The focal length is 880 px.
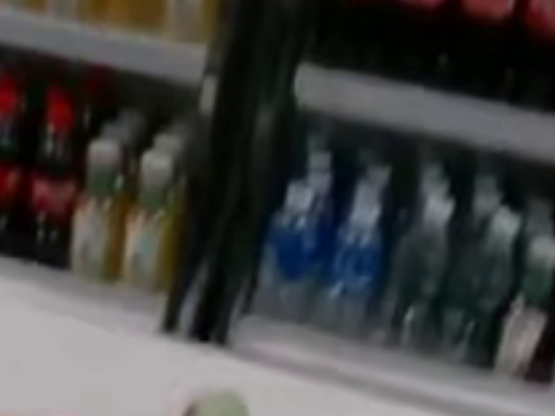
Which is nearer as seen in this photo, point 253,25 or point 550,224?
point 253,25

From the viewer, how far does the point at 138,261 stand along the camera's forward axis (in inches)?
44.93

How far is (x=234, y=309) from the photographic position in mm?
1106

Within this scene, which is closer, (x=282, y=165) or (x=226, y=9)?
(x=226, y=9)

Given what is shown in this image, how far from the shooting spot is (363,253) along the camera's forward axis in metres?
1.105

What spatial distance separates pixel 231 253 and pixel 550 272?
383 millimetres

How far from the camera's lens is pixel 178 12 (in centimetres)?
104.7

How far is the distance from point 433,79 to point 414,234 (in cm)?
18.7

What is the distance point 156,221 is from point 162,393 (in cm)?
82.2

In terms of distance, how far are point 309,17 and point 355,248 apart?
0.925 feet

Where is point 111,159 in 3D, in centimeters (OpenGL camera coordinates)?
(-21.5, 6.1, -112.1)

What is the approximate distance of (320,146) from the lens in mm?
1239

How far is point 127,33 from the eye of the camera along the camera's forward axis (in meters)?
1.045

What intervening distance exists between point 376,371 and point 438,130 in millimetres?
301

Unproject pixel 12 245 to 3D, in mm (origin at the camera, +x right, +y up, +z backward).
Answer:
(-357, -50, -1148)

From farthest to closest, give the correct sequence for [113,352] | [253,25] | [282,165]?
[282,165]
[253,25]
[113,352]

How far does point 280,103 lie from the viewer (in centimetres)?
101.3

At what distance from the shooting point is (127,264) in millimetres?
1144

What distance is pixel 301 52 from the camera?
3.343 feet

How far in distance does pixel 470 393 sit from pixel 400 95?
373 mm

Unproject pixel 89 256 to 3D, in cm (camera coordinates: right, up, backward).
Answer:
(-25.1, -6.4, -114.6)

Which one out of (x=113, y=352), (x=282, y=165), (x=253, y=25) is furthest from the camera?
(x=282, y=165)
